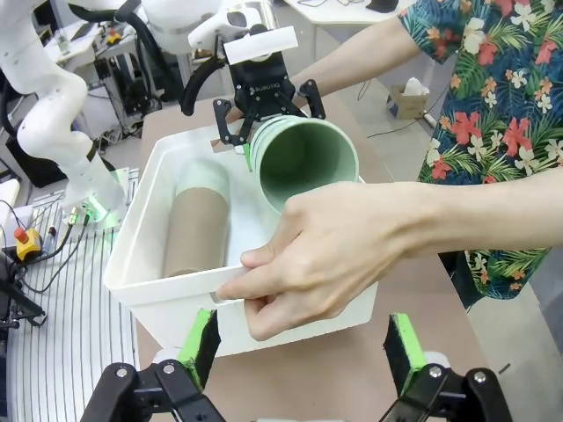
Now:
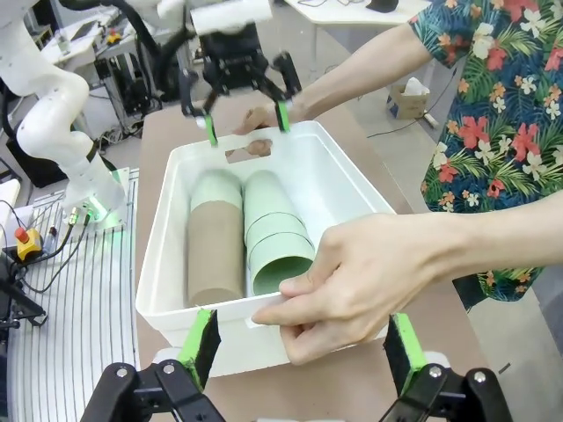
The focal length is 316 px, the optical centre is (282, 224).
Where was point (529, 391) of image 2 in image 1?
[528, 391]
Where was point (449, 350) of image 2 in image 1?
[449, 351]
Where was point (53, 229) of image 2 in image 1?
[52, 229]
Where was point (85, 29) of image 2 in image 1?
[85, 29]
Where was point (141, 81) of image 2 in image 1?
[140, 81]
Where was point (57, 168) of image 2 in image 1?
[57, 168]
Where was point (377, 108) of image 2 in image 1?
[377, 108]
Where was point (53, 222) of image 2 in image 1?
[52, 222]
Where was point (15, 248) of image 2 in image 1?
[14, 248]
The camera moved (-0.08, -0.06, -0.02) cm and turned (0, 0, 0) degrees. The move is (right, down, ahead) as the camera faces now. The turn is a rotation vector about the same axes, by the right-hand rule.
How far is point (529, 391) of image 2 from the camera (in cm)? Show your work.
Match in image 1: (528, 391)
Lens distortion: too large to triangulate
Depth by eye ≈ 111.1 cm
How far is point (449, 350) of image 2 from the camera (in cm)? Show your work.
Match in image 1: (449, 351)
Lens distortion: too large to triangulate
Depth by eye ≈ 48.1 cm
